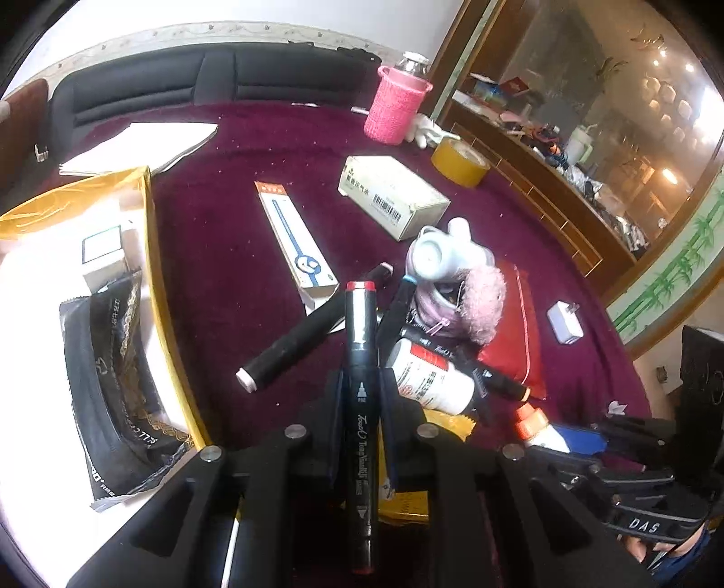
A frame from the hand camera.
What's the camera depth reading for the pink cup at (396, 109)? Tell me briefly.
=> It's roughly 0.390 meters from the lens.
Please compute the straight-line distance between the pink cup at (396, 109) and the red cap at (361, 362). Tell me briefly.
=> Roughly 0.457 meters.
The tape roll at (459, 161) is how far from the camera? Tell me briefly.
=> I'd estimate 0.425 meters.
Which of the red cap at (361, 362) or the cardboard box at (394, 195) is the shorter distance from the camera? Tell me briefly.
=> It looks like the red cap is nearer.
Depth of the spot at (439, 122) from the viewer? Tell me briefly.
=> Estimated at 1.277 meters.
